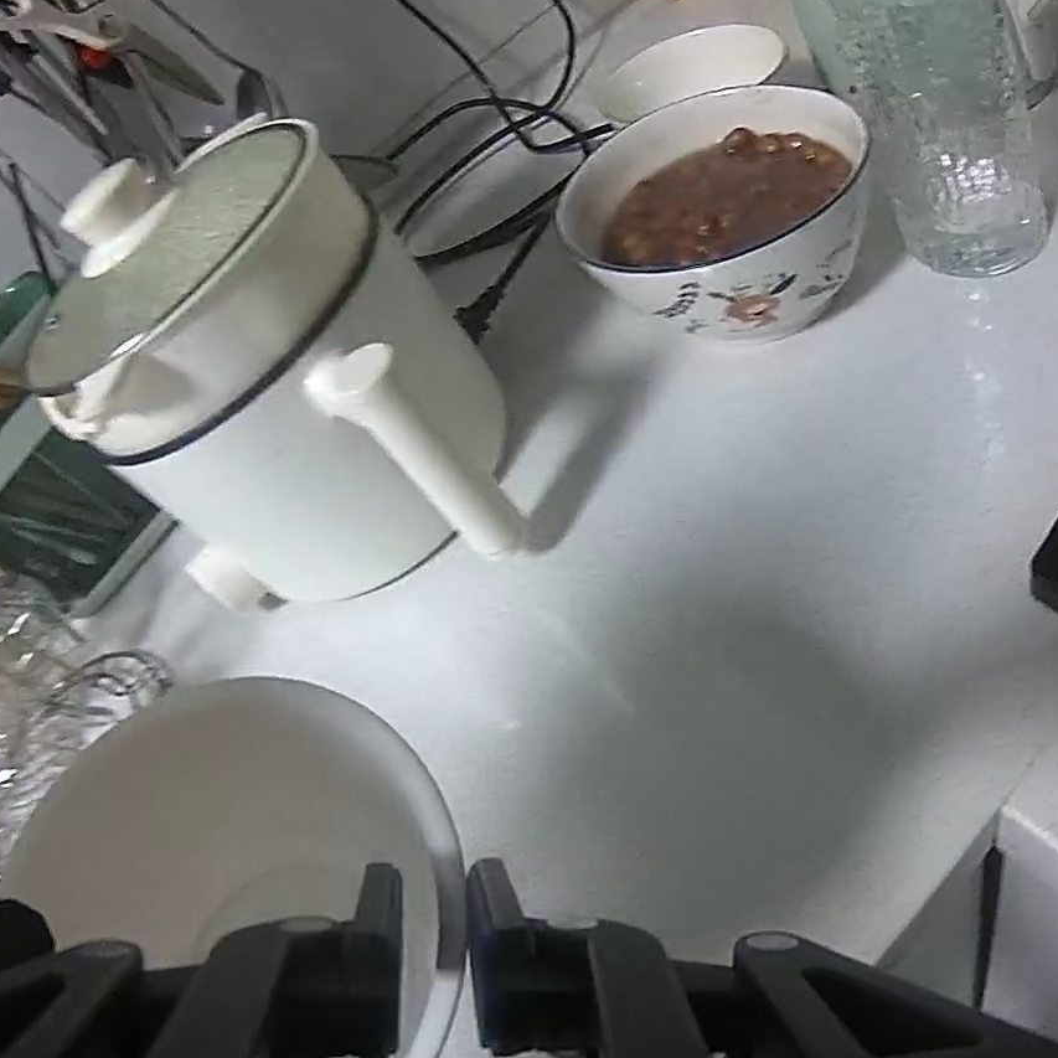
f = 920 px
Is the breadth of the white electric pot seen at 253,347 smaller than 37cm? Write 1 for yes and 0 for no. 1
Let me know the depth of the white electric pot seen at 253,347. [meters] 0.324m
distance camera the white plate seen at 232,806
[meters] 0.185m
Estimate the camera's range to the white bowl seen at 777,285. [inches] 12.8in
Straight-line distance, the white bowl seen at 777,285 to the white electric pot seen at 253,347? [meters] 0.206m
